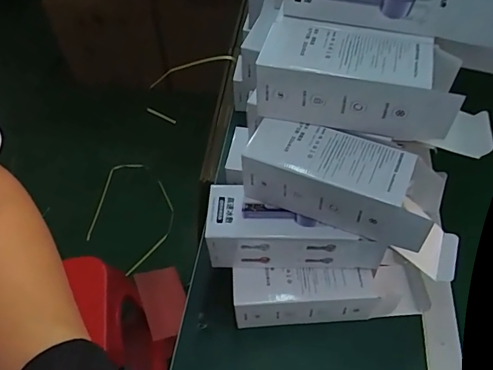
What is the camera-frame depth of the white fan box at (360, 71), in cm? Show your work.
Edges: (256, 63), (464, 99)
Actual size across the line of sight ≈ 21.7 cm
Apparent size = √((464 − 256)² + (99 − 63)²) = 211 px
Focal length ≈ 440 px
Depth = focal length × actual size ÷ apparent size = 440 × 21.7 ÷ 211 = 45.3 cm
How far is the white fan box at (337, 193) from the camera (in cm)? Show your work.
Edges: (242, 161), (432, 220)
Actual size across the line of sight ≈ 20.8 cm
Apparent size = √((432 − 242)² + (220 − 161)²) = 199 px
Depth = focal length × actual size ÷ apparent size = 440 × 20.8 ÷ 199 = 46.0 cm
